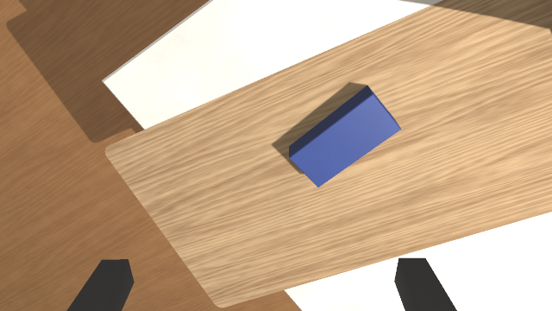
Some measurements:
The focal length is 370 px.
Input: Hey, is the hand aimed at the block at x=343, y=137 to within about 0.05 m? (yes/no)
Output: No
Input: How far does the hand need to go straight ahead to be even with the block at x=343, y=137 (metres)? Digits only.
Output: 0.209
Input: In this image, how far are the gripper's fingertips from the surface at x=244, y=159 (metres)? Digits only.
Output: 0.254
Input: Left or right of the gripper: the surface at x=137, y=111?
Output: left
